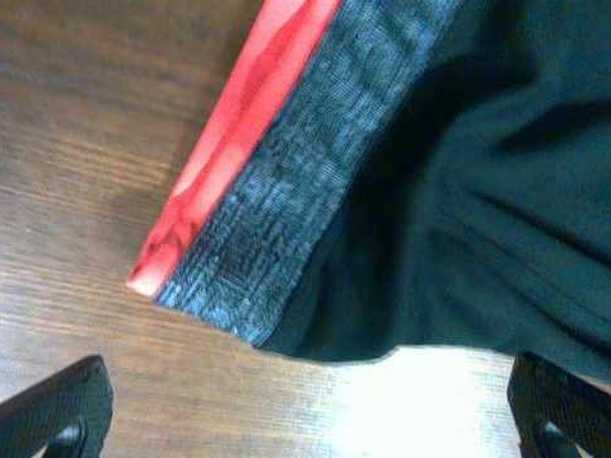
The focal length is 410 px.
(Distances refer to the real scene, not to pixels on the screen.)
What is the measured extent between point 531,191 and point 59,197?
0.580 feet

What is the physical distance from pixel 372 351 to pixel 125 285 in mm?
92

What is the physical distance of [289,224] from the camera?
145 millimetres

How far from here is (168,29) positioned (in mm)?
136

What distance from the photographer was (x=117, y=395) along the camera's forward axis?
153 millimetres

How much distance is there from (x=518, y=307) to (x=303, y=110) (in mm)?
123

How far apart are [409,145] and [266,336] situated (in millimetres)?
85

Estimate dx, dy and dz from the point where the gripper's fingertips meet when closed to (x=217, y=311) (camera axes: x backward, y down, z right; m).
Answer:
(-0.043, -0.006, -0.030)

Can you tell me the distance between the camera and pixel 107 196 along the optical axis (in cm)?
14.1

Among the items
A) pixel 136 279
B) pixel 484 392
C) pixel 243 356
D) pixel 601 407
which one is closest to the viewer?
pixel 601 407

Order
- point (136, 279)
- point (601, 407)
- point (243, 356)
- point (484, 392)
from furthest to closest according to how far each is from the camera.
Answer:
point (484, 392) → point (243, 356) → point (136, 279) → point (601, 407)

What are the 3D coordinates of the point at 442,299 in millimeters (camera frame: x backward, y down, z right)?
(-165, 29, 55)

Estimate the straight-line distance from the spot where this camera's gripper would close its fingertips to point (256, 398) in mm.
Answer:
80

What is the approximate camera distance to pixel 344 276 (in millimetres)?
151

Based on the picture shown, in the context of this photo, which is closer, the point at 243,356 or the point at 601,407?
the point at 601,407

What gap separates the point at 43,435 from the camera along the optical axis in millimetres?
74

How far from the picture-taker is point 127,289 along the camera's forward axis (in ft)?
0.48

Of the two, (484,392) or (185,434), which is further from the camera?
(484,392)

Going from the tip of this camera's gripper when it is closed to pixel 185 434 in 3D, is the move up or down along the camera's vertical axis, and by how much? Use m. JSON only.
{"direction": "down", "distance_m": 0.046}

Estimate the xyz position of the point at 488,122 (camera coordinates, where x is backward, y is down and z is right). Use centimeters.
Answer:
(-15.3, -4.0, 6.9)

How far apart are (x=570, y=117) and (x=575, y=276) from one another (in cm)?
6.8

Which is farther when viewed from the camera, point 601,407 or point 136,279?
point 136,279

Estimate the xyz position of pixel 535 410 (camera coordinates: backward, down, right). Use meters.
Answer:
(-0.084, 0.038, 0.048)

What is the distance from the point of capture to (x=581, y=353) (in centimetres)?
18.7

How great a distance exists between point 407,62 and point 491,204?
65mm

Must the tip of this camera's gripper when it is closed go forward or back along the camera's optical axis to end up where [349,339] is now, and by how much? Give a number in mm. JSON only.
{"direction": "forward", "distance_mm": 55}

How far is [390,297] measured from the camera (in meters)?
0.15
